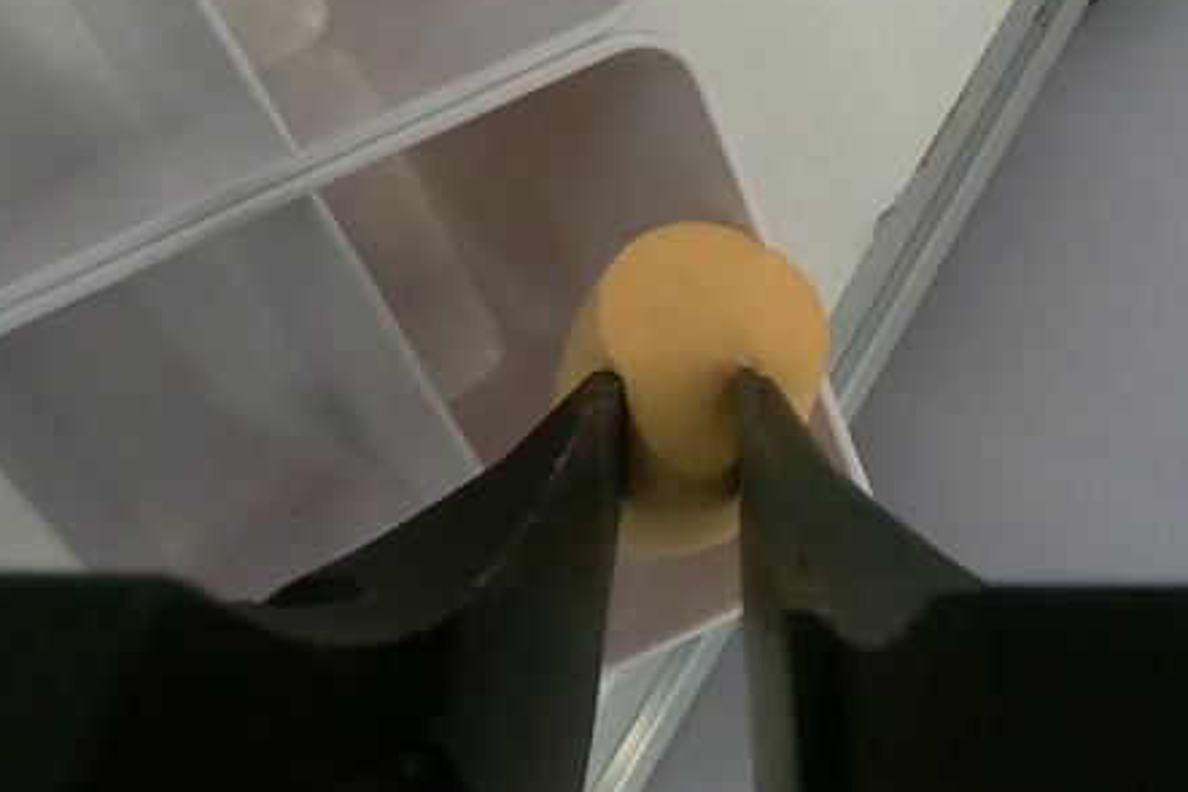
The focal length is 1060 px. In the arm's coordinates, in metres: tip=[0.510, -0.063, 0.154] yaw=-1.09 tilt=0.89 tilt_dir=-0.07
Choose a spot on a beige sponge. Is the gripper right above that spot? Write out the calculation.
Beige sponge: at (701, 330)
Spot straight below the gripper: (407, 271)
Offset right in the image ≈ 0.000 m
Offset up in the image ≈ 0.010 m (as if seen from straight overhead; perspective puts the point's pixel below the landing spot)
Image right, in the arm's axes = (cos(yaw), sin(yaw)) = (cos(-1.09), sin(-1.09)) = (0.462, -0.887)
Image up, in the arm's axes = (-sin(yaw), cos(yaw)) = (0.887, 0.462)
Move = offset right · image right + offset up · image up = 0.000 · (0.462, -0.887) + 0.010 · (0.887, 0.462) = (0.009, 0.005) m
Goal = tip + move = (0.510, -0.063) + (0.009, 0.005) = (0.519, -0.058) m
Distance to move = √(0.009² + 0.005²) = 0.010 m
Lined up (within 0.02 m)? 0.010 < 0.02, so yes
